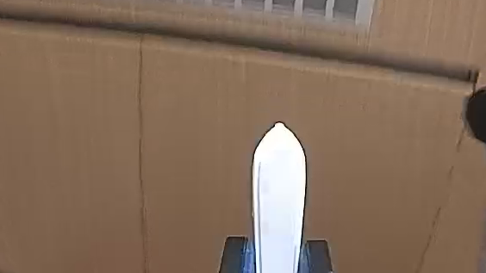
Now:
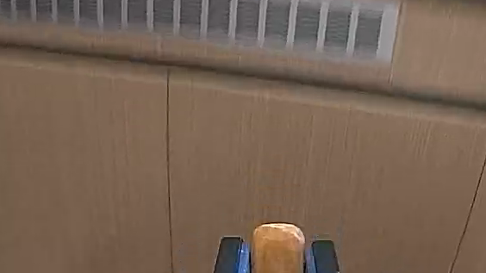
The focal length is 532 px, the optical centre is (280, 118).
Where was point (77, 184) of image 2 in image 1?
[47, 157]
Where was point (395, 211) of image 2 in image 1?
[373, 180]
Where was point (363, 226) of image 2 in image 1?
[339, 196]
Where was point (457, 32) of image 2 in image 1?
out of view
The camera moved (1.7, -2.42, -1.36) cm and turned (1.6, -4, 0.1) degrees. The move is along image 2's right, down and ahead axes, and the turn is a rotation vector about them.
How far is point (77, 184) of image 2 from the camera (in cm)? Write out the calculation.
Match in image 1: (47, 157)
Lens distortion: too large to triangulate
Depth by eye ≈ 82.1 cm
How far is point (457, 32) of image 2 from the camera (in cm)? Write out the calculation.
Match in image 1: out of view, so can't triangulate
Depth by eye ≈ 62.4 cm
